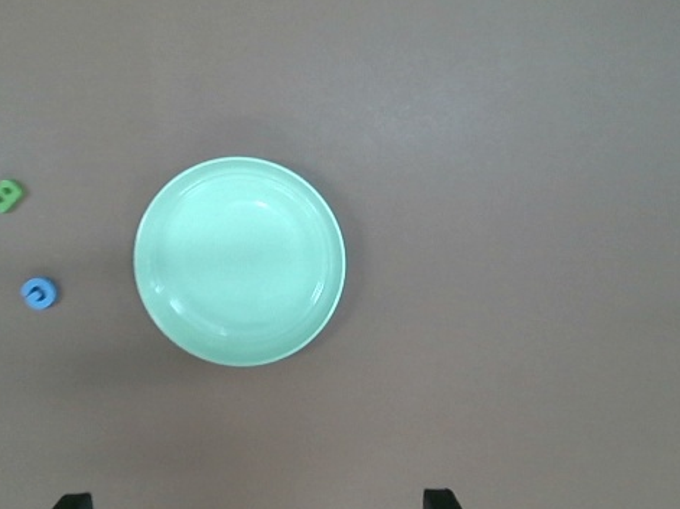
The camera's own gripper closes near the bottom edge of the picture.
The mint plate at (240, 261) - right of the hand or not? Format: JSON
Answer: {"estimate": false}
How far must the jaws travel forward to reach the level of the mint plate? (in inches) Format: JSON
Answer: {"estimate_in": 15.4}
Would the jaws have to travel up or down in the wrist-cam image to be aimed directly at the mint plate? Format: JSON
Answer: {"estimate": "up"}
